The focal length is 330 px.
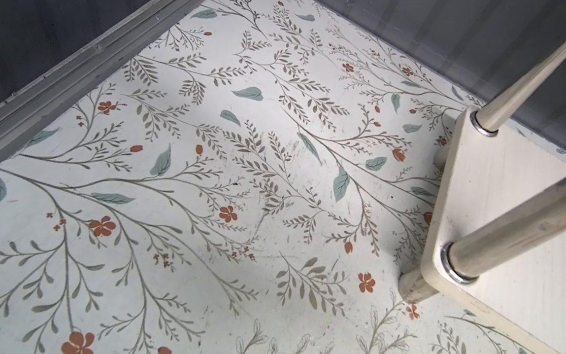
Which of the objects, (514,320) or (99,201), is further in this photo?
(99,201)

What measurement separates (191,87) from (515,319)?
32.5cm

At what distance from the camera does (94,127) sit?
0.28 metres

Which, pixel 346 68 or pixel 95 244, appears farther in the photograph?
pixel 346 68

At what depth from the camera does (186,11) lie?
400mm

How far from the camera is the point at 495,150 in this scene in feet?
1.01

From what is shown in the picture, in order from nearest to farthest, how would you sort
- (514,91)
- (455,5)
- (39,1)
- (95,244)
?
(95,244), (514,91), (39,1), (455,5)

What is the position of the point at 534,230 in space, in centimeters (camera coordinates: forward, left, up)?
(17.1, -13.5, -2.7)

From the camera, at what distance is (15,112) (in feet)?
1.07

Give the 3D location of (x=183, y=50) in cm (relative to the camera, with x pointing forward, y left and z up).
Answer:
(35.7, 10.3, 12.3)

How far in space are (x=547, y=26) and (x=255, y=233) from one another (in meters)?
0.44

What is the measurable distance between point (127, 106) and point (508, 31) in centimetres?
47.1

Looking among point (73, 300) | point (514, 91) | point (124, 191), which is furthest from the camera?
point (514, 91)

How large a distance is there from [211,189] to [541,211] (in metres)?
0.23

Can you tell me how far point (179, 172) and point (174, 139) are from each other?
0.03m

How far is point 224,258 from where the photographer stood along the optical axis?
25.5 centimetres

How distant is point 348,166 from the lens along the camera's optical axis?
0.34 meters

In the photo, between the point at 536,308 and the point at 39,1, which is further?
the point at 39,1

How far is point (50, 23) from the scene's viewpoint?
0.34 metres

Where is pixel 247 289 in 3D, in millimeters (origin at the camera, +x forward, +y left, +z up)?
(248, 26, -79)

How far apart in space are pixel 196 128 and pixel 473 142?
25.7cm

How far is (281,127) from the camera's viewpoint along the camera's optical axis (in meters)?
0.34

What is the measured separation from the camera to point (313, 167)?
32.4cm
